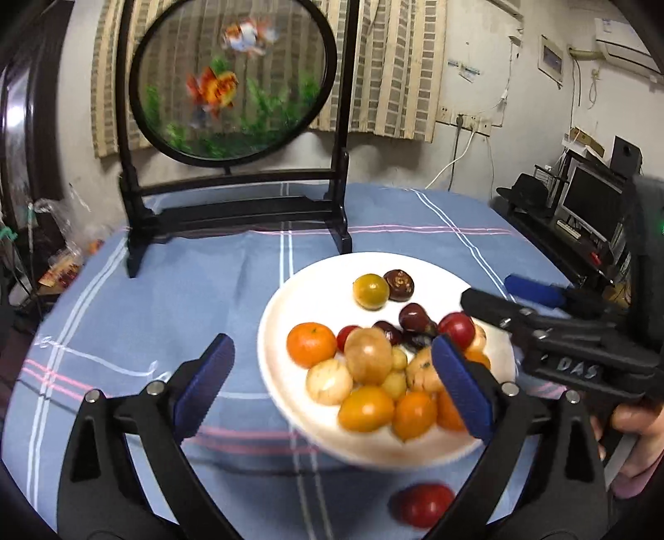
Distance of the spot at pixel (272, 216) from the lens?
From where the picture was taken, the spot at pixel (272, 216) is about 39.1 centimeters away.
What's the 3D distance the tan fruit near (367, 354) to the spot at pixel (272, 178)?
The 3D distance between the tan fruit near (367, 354) and the spot at pixel (272, 178) comes to 28.8 centimeters.
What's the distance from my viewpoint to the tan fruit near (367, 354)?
The tan fruit near (367, 354) has a depth from the camera of 17.7 centimeters.
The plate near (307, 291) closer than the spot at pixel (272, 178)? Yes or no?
Yes.
